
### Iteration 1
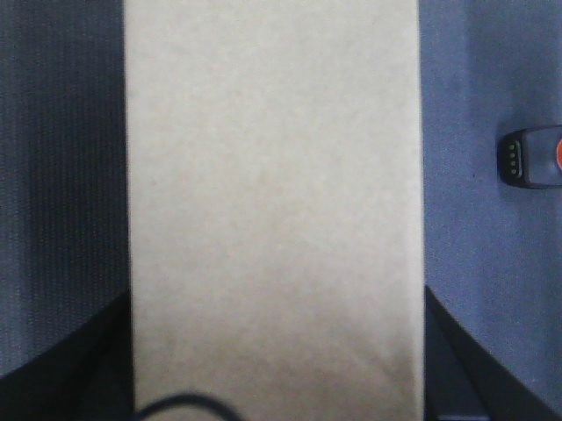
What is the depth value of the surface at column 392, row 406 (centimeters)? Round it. 7cm, roughly.

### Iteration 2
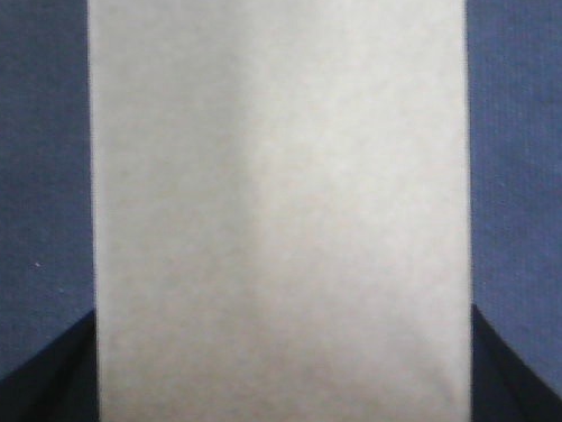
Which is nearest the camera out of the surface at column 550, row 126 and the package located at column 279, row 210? Should be the package located at column 279, row 210.
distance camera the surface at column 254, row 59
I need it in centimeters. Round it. It's 8cm away.

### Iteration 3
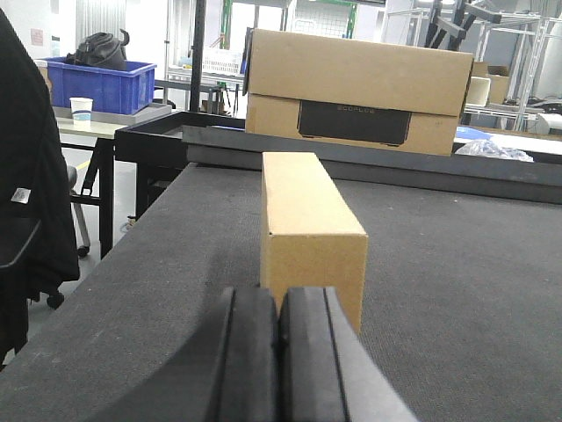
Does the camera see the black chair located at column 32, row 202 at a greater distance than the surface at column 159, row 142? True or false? false
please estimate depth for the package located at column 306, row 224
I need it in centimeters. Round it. Looks like 24cm.
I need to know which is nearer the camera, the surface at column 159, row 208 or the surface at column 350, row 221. Pretty sure it's the surface at column 350, row 221.
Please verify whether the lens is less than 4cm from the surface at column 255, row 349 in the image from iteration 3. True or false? false
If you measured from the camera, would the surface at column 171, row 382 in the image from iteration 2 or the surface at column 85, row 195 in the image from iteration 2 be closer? The surface at column 171, row 382 in the image from iteration 2 is nearer.
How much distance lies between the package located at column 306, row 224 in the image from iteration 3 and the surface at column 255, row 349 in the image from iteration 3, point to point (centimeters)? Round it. 16cm
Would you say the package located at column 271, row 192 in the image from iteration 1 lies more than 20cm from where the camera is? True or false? false
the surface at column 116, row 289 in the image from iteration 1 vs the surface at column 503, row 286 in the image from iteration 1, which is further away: the surface at column 503, row 286 in the image from iteration 1
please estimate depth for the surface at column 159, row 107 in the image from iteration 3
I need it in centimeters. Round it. About 183cm.
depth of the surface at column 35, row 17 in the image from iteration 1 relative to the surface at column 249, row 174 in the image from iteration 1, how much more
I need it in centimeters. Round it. 13cm farther.
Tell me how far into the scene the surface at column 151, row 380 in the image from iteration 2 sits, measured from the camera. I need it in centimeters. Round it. Approximately 8cm.
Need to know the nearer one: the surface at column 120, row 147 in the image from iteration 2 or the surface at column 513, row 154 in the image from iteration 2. The surface at column 120, row 147 in the image from iteration 2 is closer to the camera.
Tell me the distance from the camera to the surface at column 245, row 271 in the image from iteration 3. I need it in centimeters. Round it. 51cm or so.
